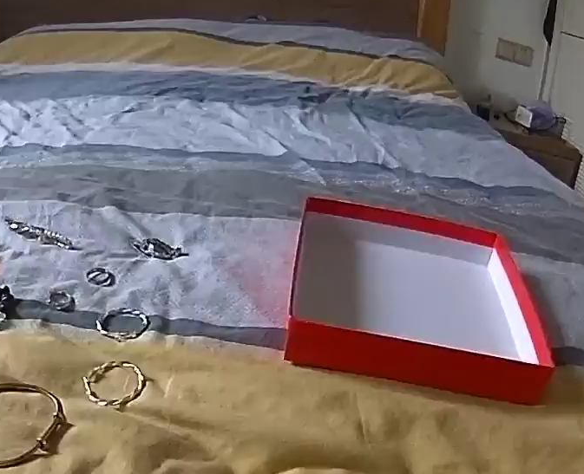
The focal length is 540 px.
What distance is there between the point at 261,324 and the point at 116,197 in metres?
0.27

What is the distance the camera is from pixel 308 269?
0.49 metres

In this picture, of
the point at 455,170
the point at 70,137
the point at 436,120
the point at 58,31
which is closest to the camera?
the point at 70,137

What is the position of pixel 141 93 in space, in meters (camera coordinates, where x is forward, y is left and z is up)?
(1.117, 0.313, 0.325)

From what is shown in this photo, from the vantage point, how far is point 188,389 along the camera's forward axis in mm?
333

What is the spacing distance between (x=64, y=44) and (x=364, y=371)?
4.931 feet

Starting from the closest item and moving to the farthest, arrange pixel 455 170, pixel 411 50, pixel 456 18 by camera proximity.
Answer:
pixel 455 170 < pixel 411 50 < pixel 456 18

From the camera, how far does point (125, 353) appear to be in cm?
35.9

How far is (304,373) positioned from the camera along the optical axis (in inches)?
14.34

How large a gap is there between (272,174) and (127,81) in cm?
68.1

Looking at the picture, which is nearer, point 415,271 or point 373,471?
point 373,471

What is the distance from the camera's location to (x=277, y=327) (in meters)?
0.41

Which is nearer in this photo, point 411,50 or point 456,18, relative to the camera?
point 411,50

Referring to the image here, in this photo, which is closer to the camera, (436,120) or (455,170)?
(455,170)

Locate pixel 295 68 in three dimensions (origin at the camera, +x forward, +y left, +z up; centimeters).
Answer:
(151.2, -2.7, 49.0)

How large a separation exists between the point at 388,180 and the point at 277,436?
51.6 centimetres

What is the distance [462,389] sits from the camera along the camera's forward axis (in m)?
0.36

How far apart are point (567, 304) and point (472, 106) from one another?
5.522 feet

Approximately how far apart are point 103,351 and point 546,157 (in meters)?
1.83

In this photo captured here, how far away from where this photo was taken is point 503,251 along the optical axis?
503 mm

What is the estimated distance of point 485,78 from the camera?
206.0cm

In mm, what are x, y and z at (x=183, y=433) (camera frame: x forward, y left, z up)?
(300, 63, -118)

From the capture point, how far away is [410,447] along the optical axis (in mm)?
307
